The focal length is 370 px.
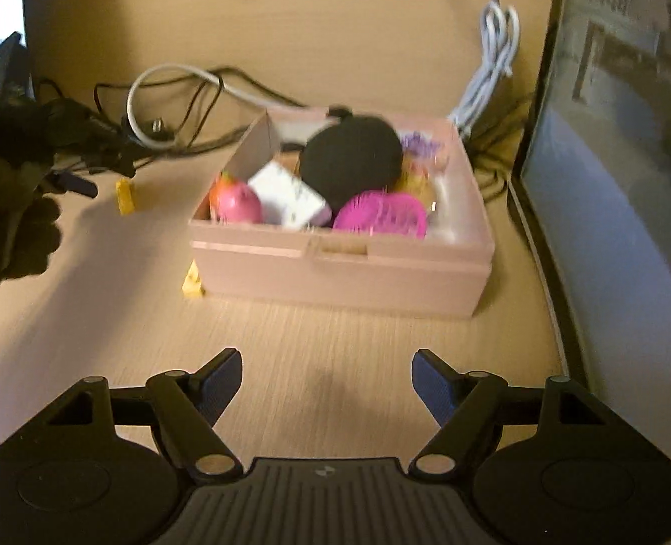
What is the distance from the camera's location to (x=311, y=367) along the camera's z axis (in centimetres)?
23.8

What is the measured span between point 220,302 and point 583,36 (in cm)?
37.0

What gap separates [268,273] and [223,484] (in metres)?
0.20

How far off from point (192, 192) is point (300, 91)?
173mm

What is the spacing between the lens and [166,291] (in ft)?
0.91

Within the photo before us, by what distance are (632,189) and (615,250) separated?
4.0 cm

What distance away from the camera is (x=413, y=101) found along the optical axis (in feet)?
1.29

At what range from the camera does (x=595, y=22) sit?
19.6cm

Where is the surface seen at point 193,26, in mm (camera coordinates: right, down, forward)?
(-168, -291, 354)

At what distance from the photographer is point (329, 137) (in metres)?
0.28

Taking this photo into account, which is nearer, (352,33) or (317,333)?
(317,333)

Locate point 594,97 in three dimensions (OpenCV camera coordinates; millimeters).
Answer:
(191, -128, 206)

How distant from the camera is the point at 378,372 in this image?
0.24m

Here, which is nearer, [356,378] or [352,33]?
[356,378]

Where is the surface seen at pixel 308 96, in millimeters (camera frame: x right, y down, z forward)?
(-32, -207, 409)

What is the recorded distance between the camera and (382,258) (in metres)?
0.23

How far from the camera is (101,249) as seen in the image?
1.011 ft

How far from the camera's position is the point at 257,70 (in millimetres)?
391

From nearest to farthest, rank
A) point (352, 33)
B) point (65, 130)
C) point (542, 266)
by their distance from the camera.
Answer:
point (65, 130), point (542, 266), point (352, 33)

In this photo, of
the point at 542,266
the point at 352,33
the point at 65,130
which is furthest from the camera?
the point at 352,33

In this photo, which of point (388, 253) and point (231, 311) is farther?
point (231, 311)

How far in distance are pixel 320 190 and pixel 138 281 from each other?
0.17 metres

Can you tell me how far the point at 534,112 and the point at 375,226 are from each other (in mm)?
207
